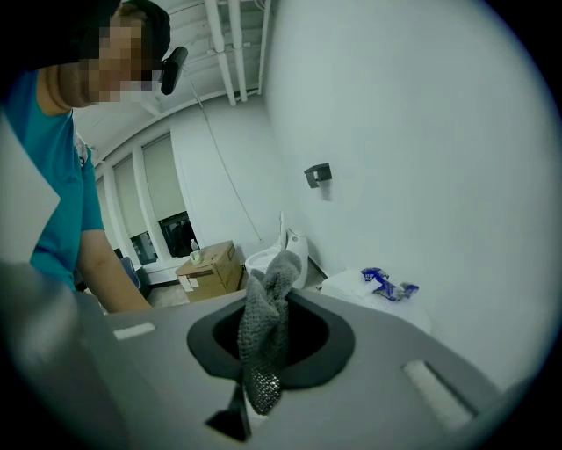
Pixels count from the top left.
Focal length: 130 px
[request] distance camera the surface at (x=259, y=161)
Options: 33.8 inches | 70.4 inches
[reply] 70.4 inches
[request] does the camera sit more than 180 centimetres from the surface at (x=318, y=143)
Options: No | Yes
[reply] No
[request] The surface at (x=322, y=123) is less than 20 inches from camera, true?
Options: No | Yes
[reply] No
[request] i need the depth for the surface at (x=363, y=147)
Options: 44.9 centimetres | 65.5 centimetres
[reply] 44.9 centimetres
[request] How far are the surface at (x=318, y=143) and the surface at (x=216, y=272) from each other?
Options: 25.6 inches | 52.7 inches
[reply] 52.7 inches
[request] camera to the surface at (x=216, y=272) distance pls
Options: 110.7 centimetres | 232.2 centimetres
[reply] 110.7 centimetres
